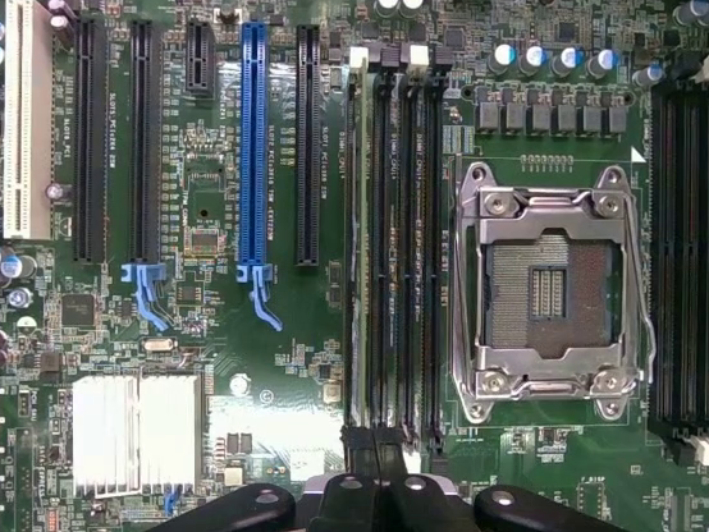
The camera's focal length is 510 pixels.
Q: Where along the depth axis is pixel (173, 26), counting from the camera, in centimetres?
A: 19.3 cm.
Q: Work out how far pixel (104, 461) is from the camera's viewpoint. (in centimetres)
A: 18.5 cm.
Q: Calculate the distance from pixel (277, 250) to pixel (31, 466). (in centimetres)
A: 12.6 cm.
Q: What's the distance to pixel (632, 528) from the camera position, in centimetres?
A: 21.0 cm.
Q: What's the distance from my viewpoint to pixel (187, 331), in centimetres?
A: 19.5 cm.
